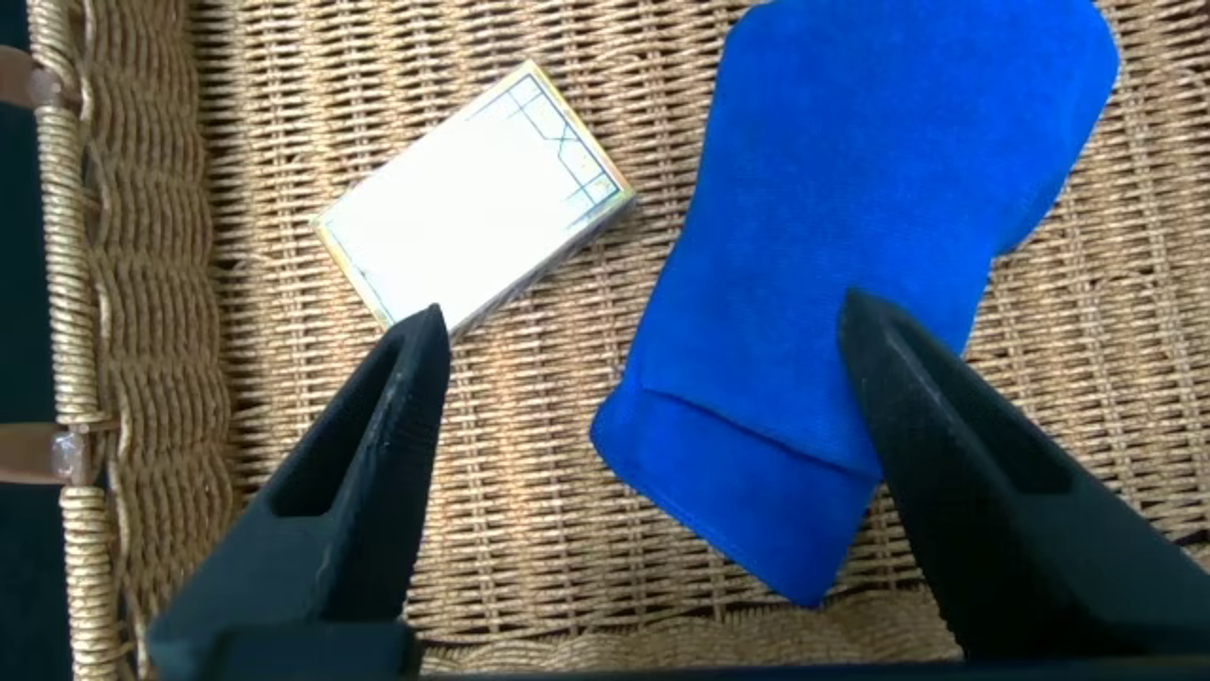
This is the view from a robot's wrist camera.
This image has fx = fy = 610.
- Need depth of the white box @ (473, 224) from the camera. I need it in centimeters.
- ~21.2cm
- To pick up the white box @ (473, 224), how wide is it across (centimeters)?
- ~6.4cm
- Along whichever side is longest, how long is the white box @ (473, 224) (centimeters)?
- ~9.7cm
